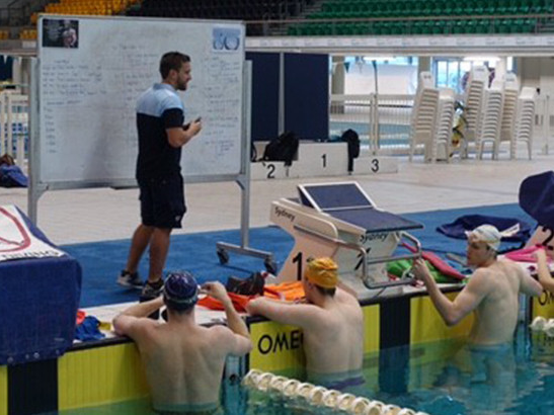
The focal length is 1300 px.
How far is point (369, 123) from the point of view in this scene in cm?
2128

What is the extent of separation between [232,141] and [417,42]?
71.8ft

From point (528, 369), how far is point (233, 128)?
3199 millimetres

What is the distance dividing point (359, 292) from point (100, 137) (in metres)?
2.27

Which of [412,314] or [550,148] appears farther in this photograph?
[550,148]

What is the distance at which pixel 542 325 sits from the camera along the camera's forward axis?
818 centimetres

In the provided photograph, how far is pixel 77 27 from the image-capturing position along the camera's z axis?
27.5 ft

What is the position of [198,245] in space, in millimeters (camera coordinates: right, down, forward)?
(-631, 304, 10370)

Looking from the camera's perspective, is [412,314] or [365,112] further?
[365,112]

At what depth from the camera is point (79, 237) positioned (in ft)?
34.9

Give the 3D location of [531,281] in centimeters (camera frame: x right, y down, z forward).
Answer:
(153, 45, 775)

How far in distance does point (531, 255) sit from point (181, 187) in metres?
2.50

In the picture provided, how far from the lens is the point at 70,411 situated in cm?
614

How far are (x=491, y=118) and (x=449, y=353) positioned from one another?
13.0 meters

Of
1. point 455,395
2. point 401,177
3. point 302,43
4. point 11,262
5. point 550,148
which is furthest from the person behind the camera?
point 302,43

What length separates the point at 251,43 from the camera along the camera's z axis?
1374 inches

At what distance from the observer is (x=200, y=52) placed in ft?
30.1

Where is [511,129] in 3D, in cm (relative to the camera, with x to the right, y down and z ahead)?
(370, -124, 2032)

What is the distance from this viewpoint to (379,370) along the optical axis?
7137 mm

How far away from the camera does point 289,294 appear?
7.30m

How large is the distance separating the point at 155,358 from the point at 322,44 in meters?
27.2

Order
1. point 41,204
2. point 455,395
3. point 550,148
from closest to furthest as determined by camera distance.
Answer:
point 455,395 < point 41,204 < point 550,148

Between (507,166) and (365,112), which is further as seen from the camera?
(365,112)
